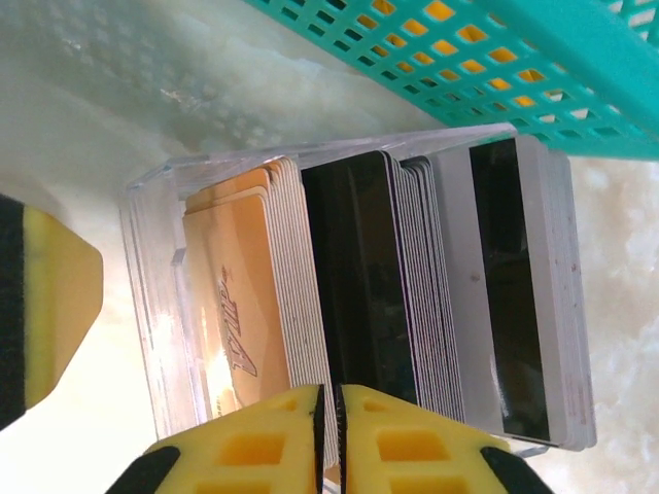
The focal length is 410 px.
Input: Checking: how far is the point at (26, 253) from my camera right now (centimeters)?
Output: Around 7 cm.
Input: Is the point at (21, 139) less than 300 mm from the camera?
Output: Yes.
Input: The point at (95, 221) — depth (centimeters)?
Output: Around 14 cm.
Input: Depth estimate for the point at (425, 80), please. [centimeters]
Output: Around 15 cm.
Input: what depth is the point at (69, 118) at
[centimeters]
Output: Around 14 cm.
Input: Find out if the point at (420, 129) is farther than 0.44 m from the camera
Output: No.
